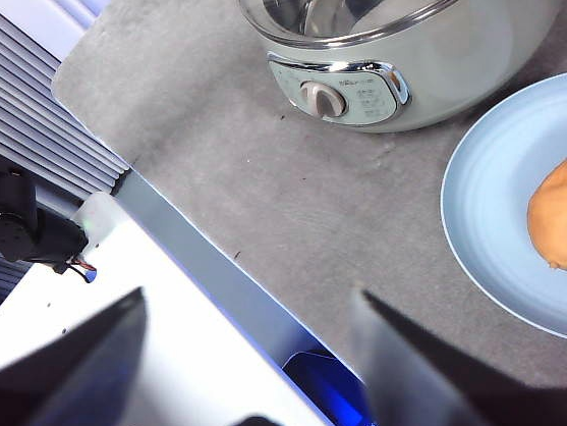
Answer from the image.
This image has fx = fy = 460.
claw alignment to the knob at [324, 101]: 6.1 cm to the right, then 2.0 cm up
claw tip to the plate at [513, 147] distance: 31.4 cm
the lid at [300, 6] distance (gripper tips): 39.1 cm
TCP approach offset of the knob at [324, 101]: 25.9 cm
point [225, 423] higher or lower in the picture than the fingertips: lower
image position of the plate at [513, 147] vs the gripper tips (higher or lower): higher
